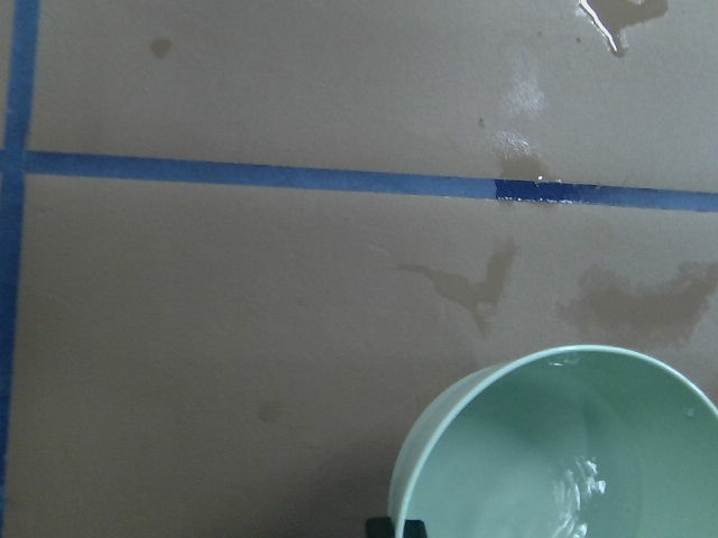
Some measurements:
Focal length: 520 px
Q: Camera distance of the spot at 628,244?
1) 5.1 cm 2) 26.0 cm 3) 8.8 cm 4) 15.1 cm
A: 2
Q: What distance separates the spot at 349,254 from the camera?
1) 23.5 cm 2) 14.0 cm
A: 1
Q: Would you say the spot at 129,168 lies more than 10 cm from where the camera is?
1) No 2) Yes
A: 2
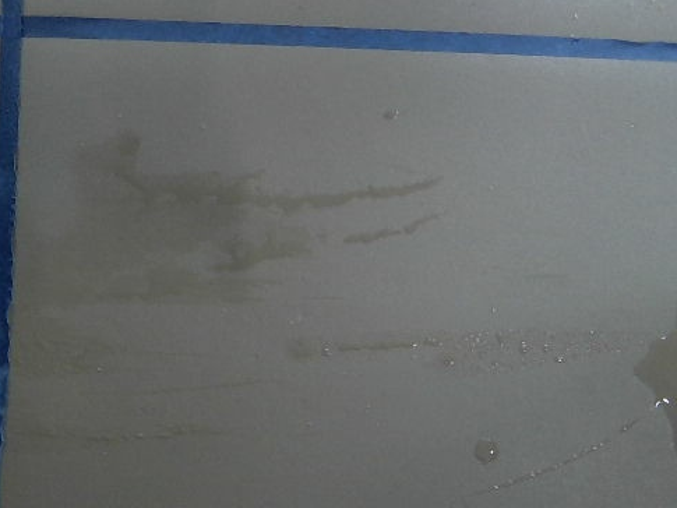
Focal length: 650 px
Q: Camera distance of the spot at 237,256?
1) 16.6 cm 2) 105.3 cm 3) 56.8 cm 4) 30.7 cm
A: 4
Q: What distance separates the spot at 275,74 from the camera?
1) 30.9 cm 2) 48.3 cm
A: 1
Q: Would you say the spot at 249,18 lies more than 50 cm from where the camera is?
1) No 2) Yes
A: 1
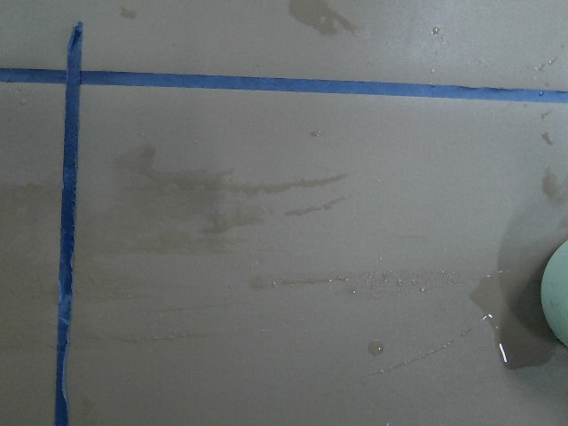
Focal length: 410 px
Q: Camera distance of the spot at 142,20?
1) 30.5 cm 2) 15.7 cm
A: 1
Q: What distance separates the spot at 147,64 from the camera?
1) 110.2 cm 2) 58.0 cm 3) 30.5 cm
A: 3
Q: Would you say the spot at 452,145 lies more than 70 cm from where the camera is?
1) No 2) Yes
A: 1
